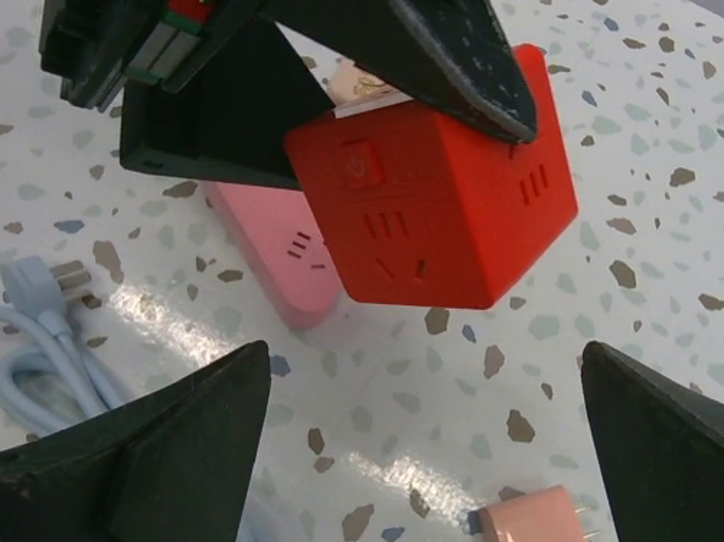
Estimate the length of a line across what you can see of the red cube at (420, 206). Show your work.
Real size: about 7.8 cm
Endpoints: (325, 241), (564, 155)
Size in pixels = sqrt((564 - 325)^2 + (241 - 155)^2) = 254 px
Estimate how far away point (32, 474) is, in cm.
6.5
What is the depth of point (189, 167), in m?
0.162
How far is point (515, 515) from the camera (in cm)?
27.2
